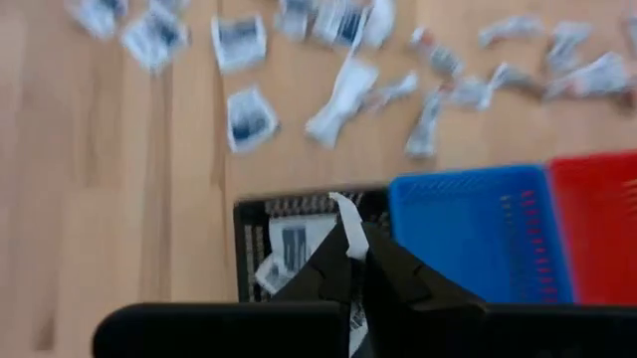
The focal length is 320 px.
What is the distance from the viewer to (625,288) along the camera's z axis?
26.2 centimetres

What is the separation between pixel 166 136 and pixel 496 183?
0.28 meters

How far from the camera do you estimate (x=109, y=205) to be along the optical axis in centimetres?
27.5

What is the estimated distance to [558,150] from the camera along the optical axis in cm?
28.5

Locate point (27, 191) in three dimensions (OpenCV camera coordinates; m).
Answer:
(-0.255, 0.008, 0.277)

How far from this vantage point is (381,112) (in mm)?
291

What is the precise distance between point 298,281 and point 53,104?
1.124 feet

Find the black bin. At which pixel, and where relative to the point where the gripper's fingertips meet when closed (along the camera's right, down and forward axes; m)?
(261,239), offset (-0.055, 0.026, 0.139)

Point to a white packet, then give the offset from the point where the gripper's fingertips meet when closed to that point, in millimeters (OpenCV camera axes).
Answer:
(347, 221), offset (-1, -6, -5)

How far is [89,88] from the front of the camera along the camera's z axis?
0.967ft

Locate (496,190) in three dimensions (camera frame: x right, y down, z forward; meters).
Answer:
(0.144, 0.007, 0.260)

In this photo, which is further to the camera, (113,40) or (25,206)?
(113,40)

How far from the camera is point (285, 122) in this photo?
289 mm

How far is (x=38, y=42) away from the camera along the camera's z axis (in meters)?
0.30

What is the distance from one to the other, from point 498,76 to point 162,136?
31.2 cm

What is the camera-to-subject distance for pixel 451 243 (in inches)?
10.57

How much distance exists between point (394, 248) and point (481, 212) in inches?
8.85

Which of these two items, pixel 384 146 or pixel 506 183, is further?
pixel 384 146

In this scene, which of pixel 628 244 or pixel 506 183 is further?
pixel 628 244
